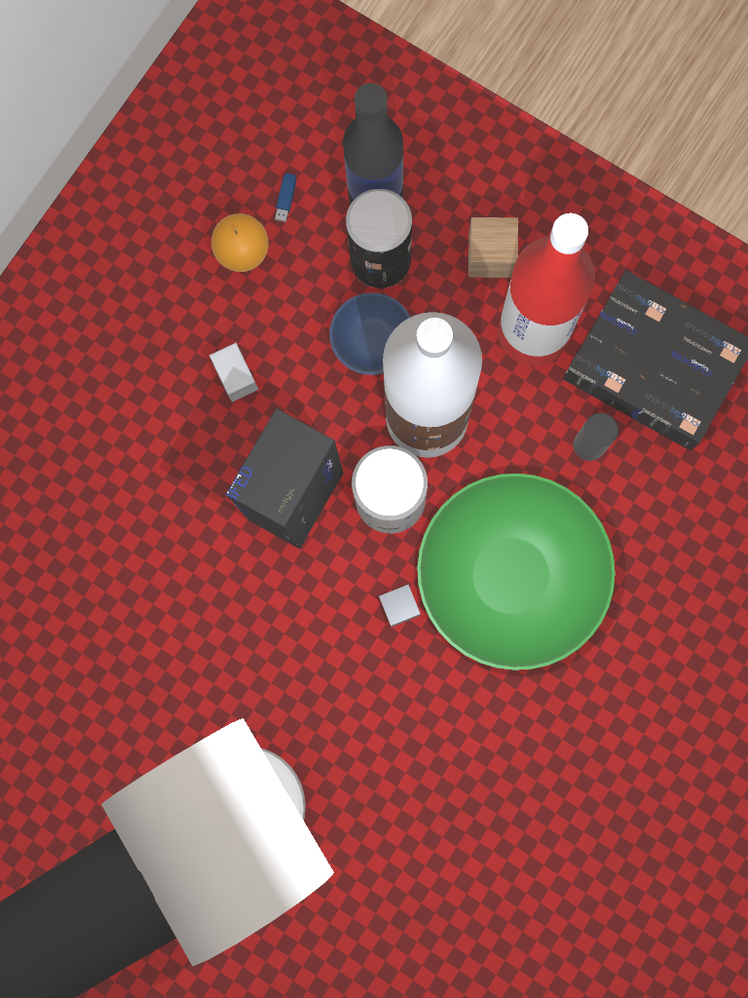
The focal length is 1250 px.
Prompt: What is the distance between the camera and the box located at x=286, y=479? No need to be exact.
Response: 4 feet.

Prompt: Which one is closer up, the cylinder located at x=595, y=437 or pixel x=78, y=964?
Response: Pixel x=78, y=964.

Prompt: Depth of pixel x=679, y=621 from the viewer? No need to be exact.
Response: 4 feet.

Prompt: Estimate the distance from the camera to the can located at x=379, y=238. No need to be exact.
Response: 4 feet.

Prompt: Next, the distance between the can located at x=379, y=238 and the box located at x=286, y=479. No need to be exact.
Response: 1 foot.

Prompt: Camera distance of pixel x=367, y=331? No need to be exact.
Response: 4 feet.

Prompt: How far away from the viewer does pixel x=227, y=662 sit? No need to be exact.
Response: 4 feet.

Prompt: I'd like the distance from the camera to pixel x=36, y=722. No need to be exact.
Response: 4 feet.

